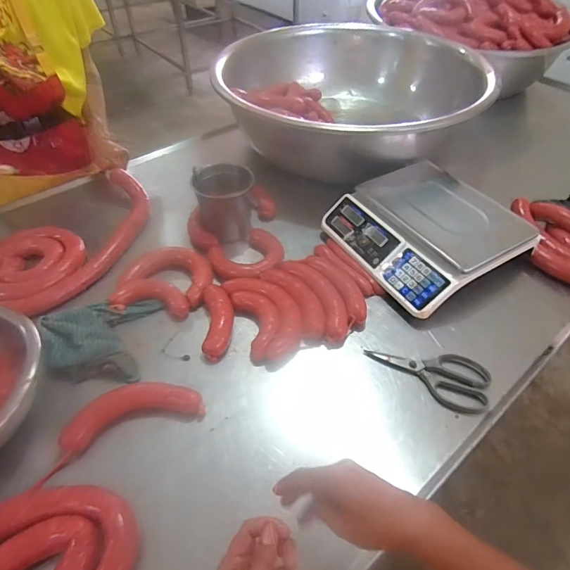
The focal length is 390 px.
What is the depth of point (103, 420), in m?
0.580
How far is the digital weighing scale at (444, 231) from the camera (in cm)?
83.8
